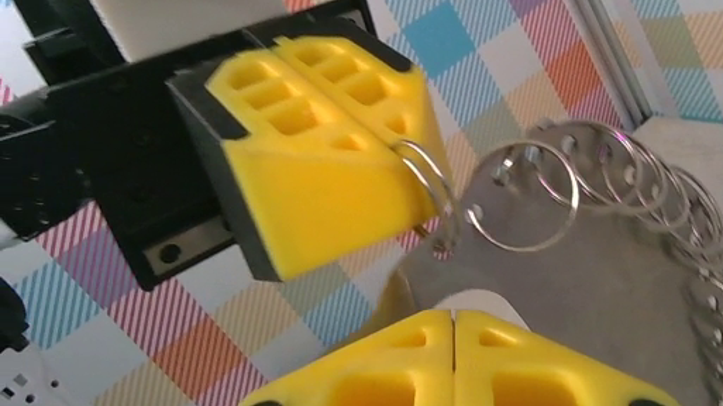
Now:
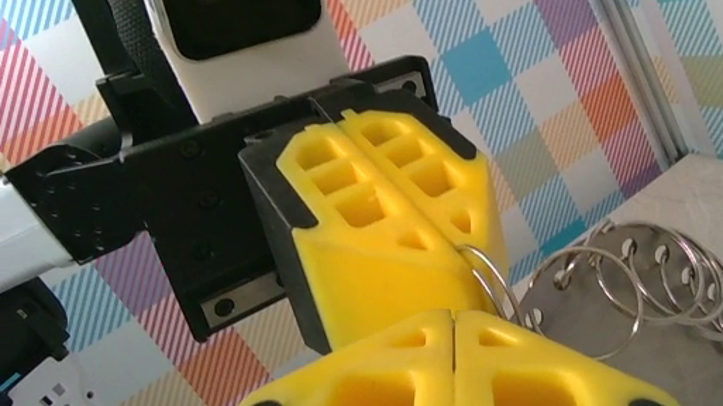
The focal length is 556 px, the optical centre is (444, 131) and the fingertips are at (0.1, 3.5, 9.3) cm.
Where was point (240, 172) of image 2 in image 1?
[170, 100]
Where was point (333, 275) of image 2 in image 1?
[268, 185]
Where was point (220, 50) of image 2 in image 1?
out of view
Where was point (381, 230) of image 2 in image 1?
[314, 136]
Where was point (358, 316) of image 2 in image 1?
[298, 227]
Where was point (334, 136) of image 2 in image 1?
[267, 59]
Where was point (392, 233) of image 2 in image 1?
[325, 138]
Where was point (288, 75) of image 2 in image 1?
[219, 10]
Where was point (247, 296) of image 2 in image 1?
[193, 242]
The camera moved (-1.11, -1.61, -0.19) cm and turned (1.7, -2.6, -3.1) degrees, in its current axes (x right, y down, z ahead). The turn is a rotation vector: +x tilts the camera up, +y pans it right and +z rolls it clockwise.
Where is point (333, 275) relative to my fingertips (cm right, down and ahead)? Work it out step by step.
Same point in image 1: (268, 185)
Lens distortion: small
With the camera's turn undone = (268, 185) rotated by (-1.7, 2.6, 3.1) degrees = (292, 192)
Shift in y = 192 - 275 = -83 px
Pixels from centre = 192 - 131 = 61 px
Depth = (focal length · move down - pixels from centre · move ahead) / shift = (556 · (-1.61) - 61 · (-0.19)) / (-83) = (-895.16 - (-11.59)) / (-83) = -883.57 / (-83) = 10.6 cm
Right of the camera = (x - centre x) · depth / focal length = (333 - 444) · 10.6 / 556 = -2.1 cm
Down from the camera = (y - centre y) · depth / focal length = (275 - 131) · 10.6 / 556 = 2.7 cm
From the fingertips = (right, down, depth) - fingertips = (-2.1, 2.7, 10.6) - (0.1, 3.5, 9.3) = (-2.2, -0.8, 1.3) cm
Would closing now pinch that exact spot? no
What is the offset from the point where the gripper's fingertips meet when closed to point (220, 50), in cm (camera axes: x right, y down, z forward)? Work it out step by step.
Same point in image 1: out of view, so can't triangulate
Depth ≈ 15.5 cm
Right of the camera = (x - centre x) · depth / focal length = (220 - 444) · 15.5 / 556 = -6.2 cm
Down from the camera = (y - centre y) · depth / focal length = (50 - 131) · 15.5 / 556 = -2.3 cm
From the fingertips = (right, down, depth) - fingertips = (-6.2, -2.3, 15.5) - (0.1, 3.5, 9.3) = (-6.3, -5.8, 6.2) cm
Would closing now pinch that exact spot? no
